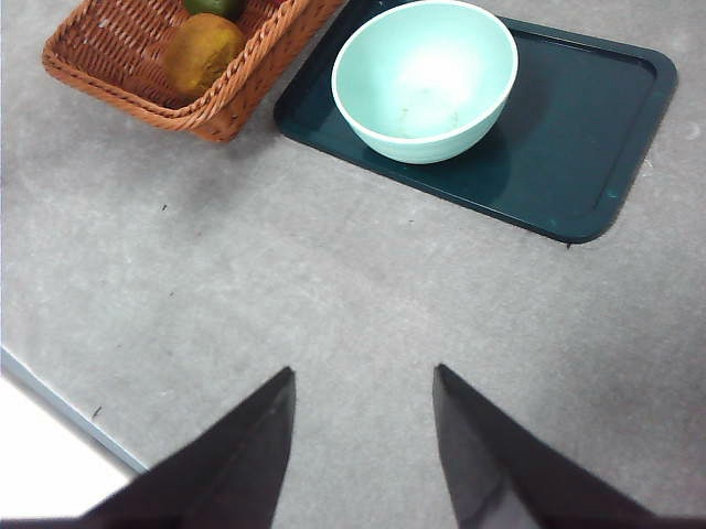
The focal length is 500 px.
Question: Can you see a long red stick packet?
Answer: no

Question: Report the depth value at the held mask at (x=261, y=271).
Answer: no held mask in view

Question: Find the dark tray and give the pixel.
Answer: (x=596, y=143)

